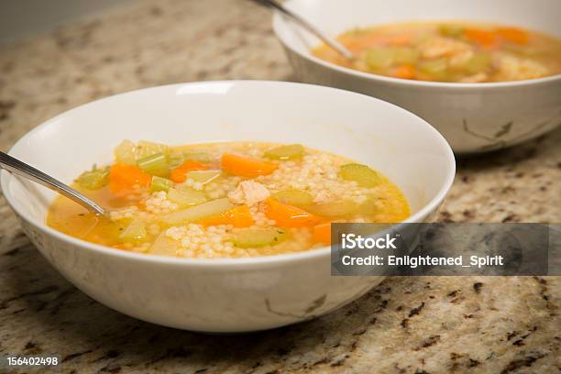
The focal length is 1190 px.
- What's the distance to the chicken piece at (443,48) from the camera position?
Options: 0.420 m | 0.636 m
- 0.636 m
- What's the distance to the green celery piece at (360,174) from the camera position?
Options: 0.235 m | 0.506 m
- 0.506 m
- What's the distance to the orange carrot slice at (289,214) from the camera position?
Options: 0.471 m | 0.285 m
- 0.471 m
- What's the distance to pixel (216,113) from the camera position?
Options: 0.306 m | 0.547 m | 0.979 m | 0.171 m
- 0.547 m
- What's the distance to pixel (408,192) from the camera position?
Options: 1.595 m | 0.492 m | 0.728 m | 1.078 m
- 0.492 m
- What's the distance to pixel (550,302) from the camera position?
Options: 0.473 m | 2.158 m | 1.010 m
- 0.473 m
